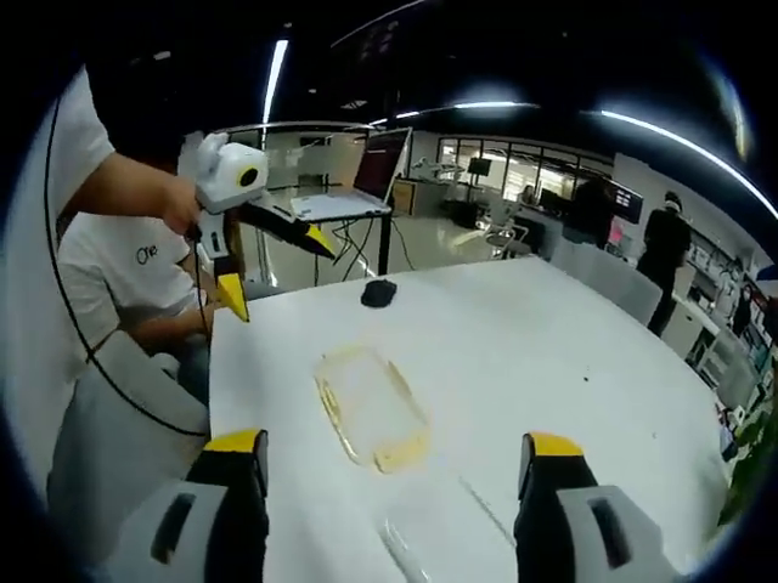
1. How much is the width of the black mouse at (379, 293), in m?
Roughly 0.060 meters.
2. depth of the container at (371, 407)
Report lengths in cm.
Roughly 31.6 centimeters.
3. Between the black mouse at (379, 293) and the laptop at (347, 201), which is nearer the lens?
The black mouse.
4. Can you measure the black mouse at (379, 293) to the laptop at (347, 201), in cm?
Roughly 41.0 centimeters.
